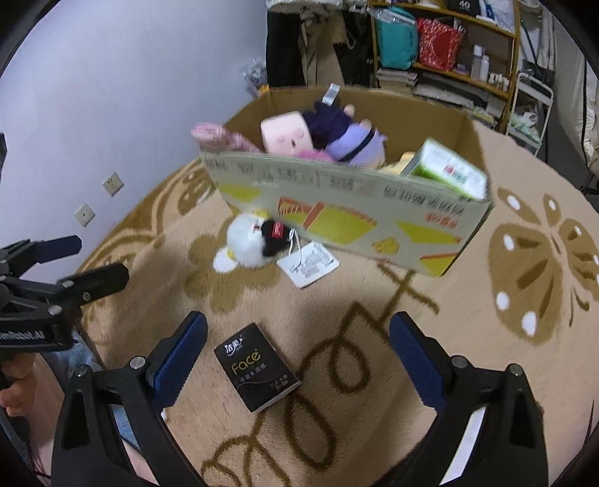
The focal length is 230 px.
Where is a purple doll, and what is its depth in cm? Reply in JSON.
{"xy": [356, 144], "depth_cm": 22.7}
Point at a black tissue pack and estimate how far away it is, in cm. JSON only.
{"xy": [258, 367], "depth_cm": 16.0}
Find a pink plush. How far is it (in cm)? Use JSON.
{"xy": [286, 136], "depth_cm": 23.6}
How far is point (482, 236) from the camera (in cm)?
20.6
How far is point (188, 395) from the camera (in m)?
0.166
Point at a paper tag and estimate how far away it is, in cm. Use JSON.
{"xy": [307, 264], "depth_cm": 22.8}
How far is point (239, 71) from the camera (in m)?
0.932
